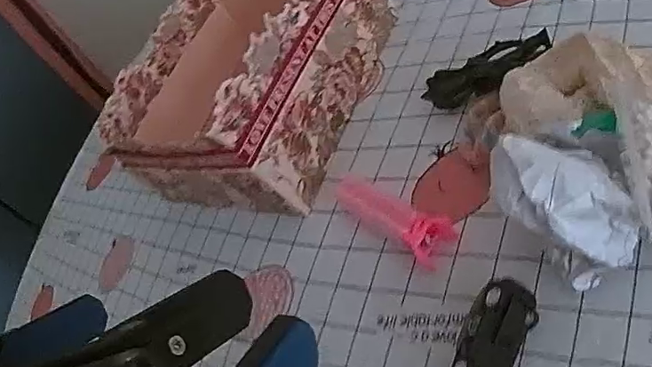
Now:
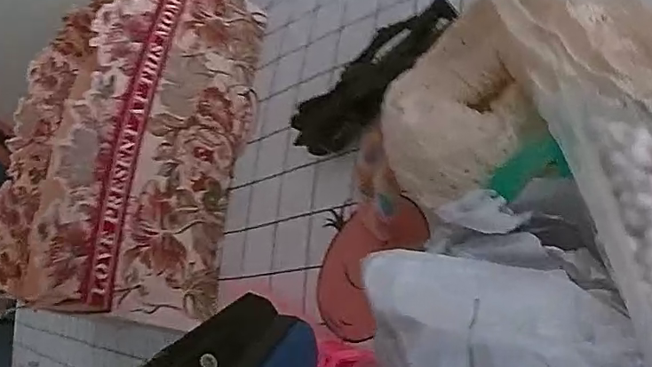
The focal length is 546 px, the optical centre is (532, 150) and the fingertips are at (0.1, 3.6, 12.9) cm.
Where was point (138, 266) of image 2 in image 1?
[279, 144]
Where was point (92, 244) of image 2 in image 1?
[255, 116]
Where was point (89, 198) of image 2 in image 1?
[262, 85]
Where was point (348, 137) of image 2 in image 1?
[463, 101]
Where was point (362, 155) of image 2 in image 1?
[472, 113]
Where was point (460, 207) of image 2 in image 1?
[550, 129]
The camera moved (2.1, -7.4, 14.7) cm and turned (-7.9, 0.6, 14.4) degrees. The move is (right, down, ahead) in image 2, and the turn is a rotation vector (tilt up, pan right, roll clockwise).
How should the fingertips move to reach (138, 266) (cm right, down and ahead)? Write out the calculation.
Match in image 1: (279, 144)
Lens distortion: too large to triangulate
Depth by eye ≈ 25.1 cm
Right of the camera ≈ -22.9 cm
Down from the camera ≈ 6.7 cm
From the fingertips = (right, down, depth) - fingertips = (-22.9, 6.7, 25.1) - (0.1, 3.6, 12.9) = (-23.0, 3.1, 12.2) cm
Would closing now pinch that exact spot? no
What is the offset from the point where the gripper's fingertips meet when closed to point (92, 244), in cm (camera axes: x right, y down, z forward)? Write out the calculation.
Match in image 1: (255, 116)
Lens distortion: too large to triangulate
Depth by eye ≈ 22.6 cm
Right of the camera ≈ -24.4 cm
Down from the camera ≈ 5.2 cm
From the fingertips = (right, down, depth) - fingertips = (-24.4, 5.2, 22.6) - (0.1, 3.6, 12.9) = (-24.5, 1.6, 9.7) cm
Would closing now pinch that exact spot? no
